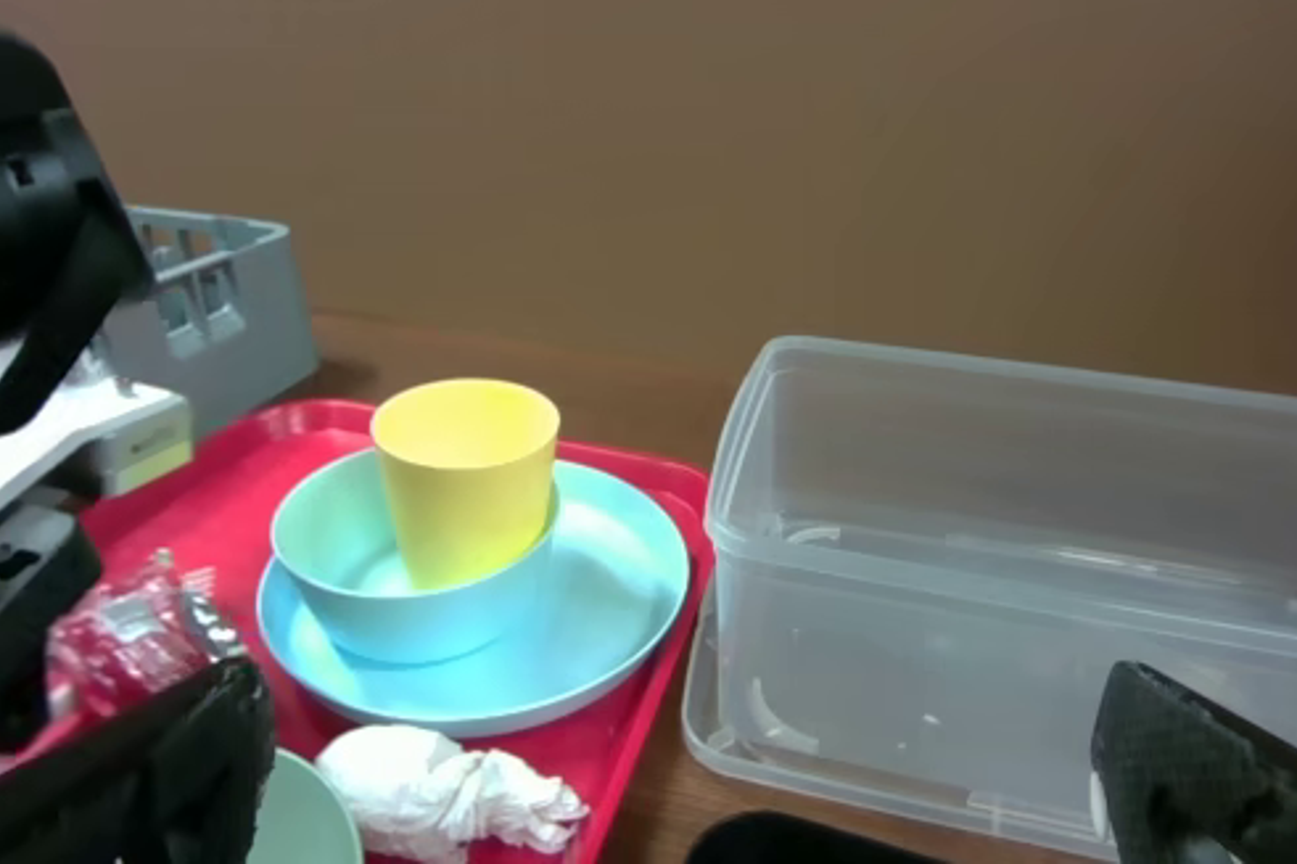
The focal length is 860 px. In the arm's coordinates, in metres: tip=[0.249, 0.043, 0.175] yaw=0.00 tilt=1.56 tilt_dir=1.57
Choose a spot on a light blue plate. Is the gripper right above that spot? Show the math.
Light blue plate: at (484, 693)
Where the gripper would land: below the image
Offset right in the image: about -0.069 m
Offset up in the image: about 0.181 m
Image right, in the arm's axes = (cos(yaw), sin(yaw)) = (cos(0.00), sin(0.00)) = (1.000, 0.000)
Image up, in the arm's axes = (-sin(yaw), cos(yaw)) = (0.000, 1.000)
Move = offset right * image right + offset up * image up = -0.069 * (1.000, 0.000) + 0.181 * (0.000, 1.000) = (-0.069, 0.181) m
Target = tip + move = (0.249, 0.043) + (-0.069, 0.181) = (0.180, 0.224) m
Distance to move = sqrt((-0.069)^2 + 0.181^2) = 0.194 m
Lined up (within 0.02 m)? 0.194 >= 0.02, so no
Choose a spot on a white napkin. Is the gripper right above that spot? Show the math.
White napkin: at (437, 796)
Where the gripper would land: below the image
Offset right in the image: about -0.068 m
Offset up in the image: about 0.114 m
Image right, in the arm's axes = (cos(yaw), sin(yaw)) = (cos(0.00), sin(0.00)) = (1.000, 0.000)
Image up, in the arm's axes = (-sin(yaw), cos(yaw)) = (0.000, 1.000)
Move = offset right * image right + offset up * image up = -0.068 * (1.000, 0.000) + 0.114 * (0.000, 1.000) = (-0.068, 0.114) m
Target = tip + move = (0.249, 0.043) + (-0.068, 0.114) = (0.181, 0.157) m
Distance to move = sqrt((-0.068)^2 + 0.114^2) = 0.133 m
Lined up (within 0.02 m)? 0.133 >= 0.02, so no
